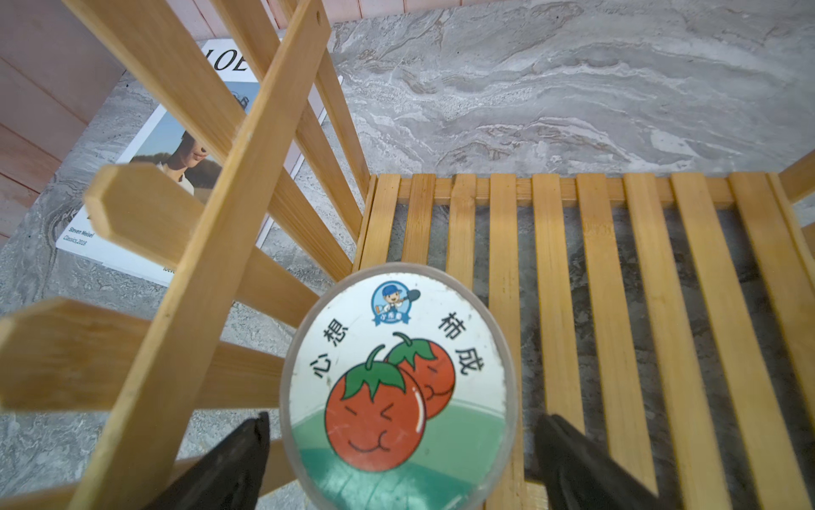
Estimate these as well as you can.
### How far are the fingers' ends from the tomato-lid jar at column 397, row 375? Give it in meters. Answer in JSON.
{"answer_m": 0.015}

